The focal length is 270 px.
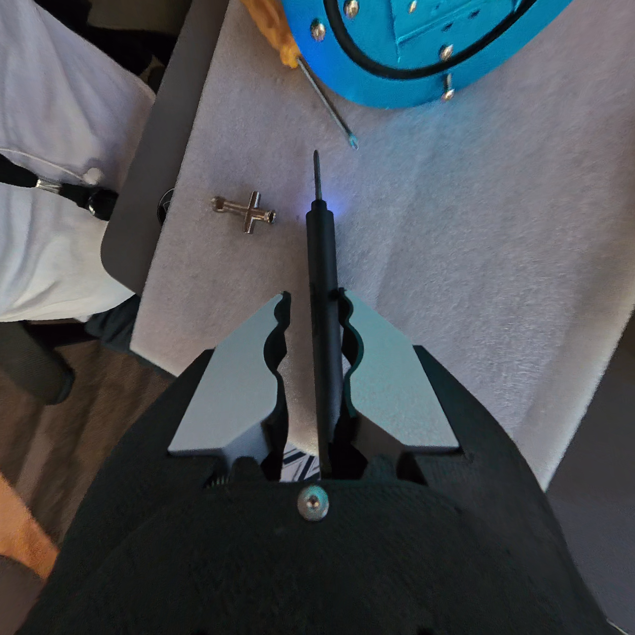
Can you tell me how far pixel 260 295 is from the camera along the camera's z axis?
0.178m

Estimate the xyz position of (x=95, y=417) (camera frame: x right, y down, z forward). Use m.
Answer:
(-1.038, 0.468, 1.247)

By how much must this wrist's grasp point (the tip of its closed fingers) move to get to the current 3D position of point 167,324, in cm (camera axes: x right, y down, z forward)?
(-11.2, 1.9, 4.9)

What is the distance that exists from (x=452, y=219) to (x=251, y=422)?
0.141 m

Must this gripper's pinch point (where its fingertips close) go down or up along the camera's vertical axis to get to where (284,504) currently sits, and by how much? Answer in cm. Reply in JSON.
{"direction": "down", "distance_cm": 4.8}

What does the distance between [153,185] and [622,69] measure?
0.286 metres

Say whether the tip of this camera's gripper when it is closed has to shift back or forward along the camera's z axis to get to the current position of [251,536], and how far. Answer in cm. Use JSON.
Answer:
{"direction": "back", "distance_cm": 10.7}

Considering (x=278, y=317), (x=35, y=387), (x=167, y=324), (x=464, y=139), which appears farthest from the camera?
(x=35, y=387)

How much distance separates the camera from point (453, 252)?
14.3cm

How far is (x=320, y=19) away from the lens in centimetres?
10.6

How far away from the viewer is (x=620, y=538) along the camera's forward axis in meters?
0.122

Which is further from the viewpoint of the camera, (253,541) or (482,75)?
(482,75)

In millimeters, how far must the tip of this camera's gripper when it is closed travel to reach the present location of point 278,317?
43

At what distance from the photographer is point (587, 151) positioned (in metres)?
0.126

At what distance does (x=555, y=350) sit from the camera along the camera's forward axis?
0.128 metres

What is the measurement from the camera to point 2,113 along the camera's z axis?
0.207 meters

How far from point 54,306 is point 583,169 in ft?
1.559

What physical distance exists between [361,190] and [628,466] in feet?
0.615

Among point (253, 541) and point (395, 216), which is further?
point (395, 216)

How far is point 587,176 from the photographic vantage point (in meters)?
0.126

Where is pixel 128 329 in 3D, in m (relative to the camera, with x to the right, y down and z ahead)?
(-0.274, 0.017, 0.387)

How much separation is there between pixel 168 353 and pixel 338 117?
197 mm

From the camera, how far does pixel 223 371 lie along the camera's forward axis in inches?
3.34

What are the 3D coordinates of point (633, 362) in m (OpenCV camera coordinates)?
(0.144, 0.021, 0.122)

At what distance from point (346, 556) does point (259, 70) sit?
0.252m

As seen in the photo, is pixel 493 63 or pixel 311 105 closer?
pixel 493 63

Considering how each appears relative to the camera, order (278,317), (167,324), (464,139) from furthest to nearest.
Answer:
(167,324) > (464,139) > (278,317)
